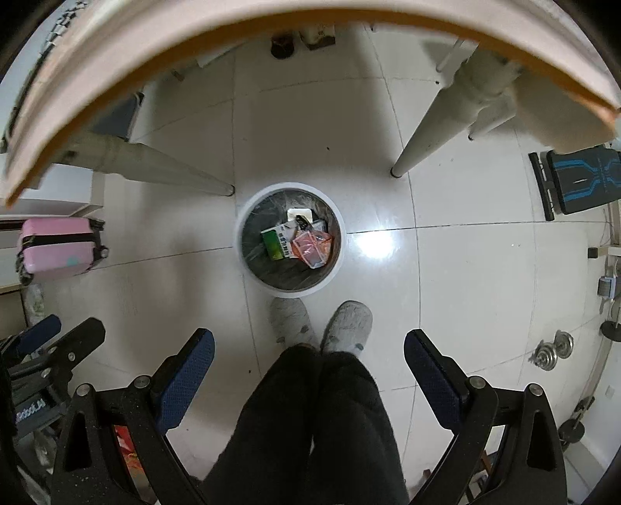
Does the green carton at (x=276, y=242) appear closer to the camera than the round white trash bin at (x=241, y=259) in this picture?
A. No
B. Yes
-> A.
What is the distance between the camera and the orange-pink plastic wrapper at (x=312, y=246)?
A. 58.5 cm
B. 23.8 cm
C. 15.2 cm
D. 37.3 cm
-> A.
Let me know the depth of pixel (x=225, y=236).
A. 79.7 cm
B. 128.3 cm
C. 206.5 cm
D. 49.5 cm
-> A.
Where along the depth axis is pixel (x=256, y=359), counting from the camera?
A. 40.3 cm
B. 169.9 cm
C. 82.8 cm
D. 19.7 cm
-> C.
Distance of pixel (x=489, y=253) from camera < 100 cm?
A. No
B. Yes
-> B.
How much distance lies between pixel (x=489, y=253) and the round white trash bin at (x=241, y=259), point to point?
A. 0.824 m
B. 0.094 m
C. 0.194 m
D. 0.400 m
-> A.
